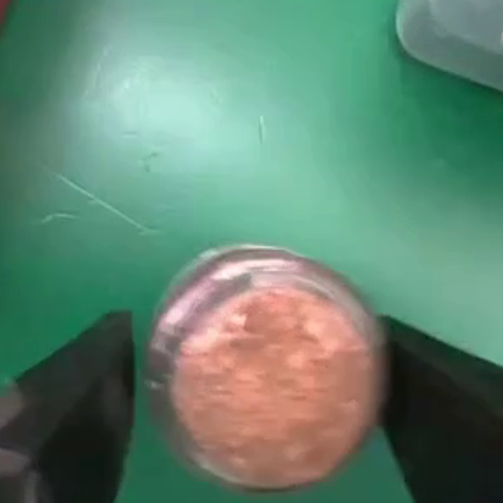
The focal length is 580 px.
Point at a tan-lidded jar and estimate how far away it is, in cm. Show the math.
Pixel: (266, 350)
Edges: (155, 324), (376, 416)
Span in pixels = √((376 - 155)² + (416 - 324)²) = 239 px
Actual span ≈ 4.0 cm
Depth = focal length · actual span / span in pixels = 580 · 4.0 / 239 = 9.7 cm
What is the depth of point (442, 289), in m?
0.153
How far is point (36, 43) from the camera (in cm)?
14.6
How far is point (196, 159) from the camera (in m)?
0.149
